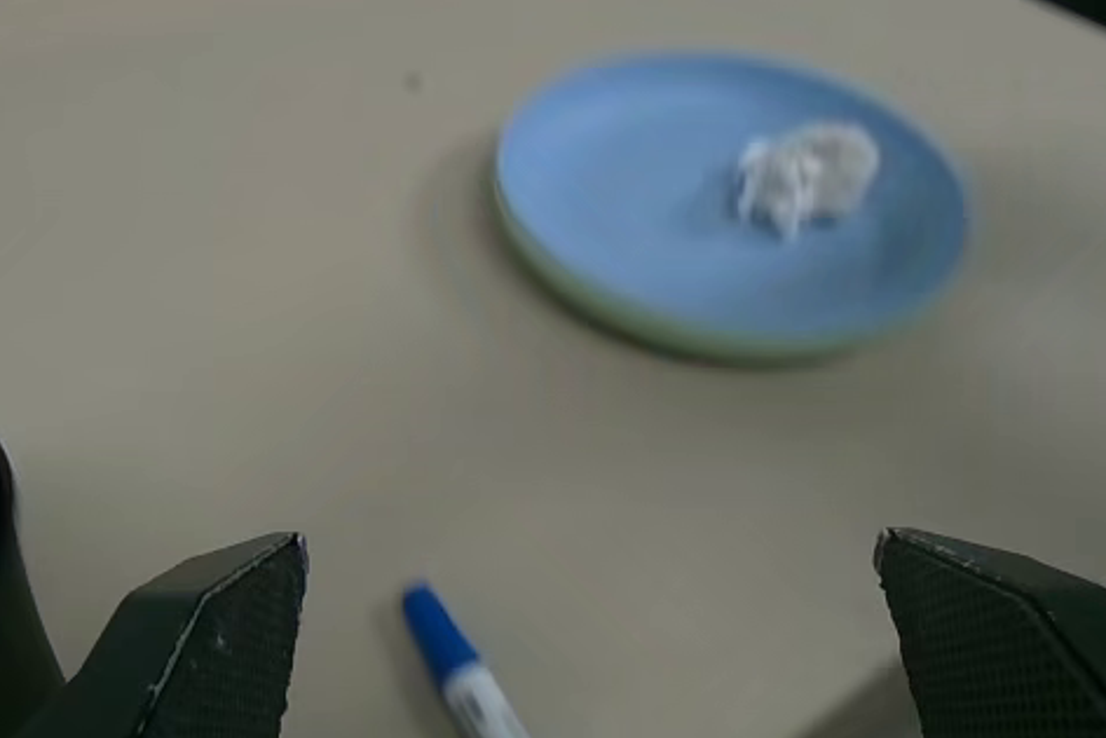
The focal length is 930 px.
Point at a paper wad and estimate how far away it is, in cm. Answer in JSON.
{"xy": [804, 174], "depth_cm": 38.4}
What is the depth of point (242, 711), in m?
0.082
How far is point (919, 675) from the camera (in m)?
0.096
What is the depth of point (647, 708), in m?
0.241
